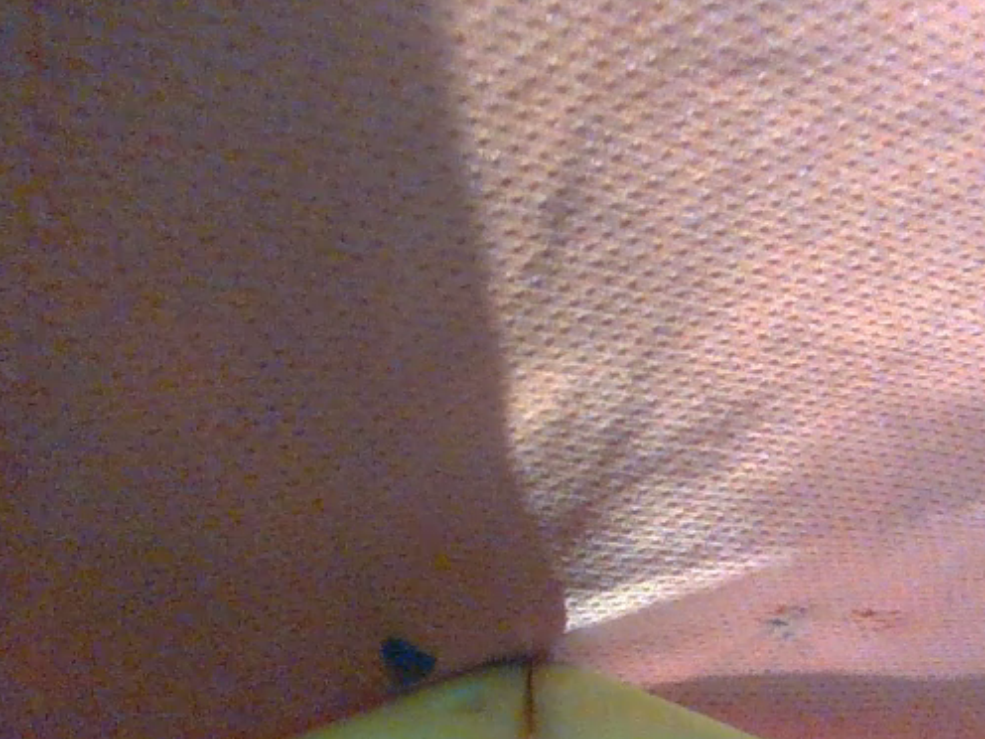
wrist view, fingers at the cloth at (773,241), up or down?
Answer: Go up to aim at the cloth at (773,241).
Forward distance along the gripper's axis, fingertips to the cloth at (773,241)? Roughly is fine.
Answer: Approximately 9 millimetres.
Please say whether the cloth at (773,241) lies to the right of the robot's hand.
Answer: Yes.
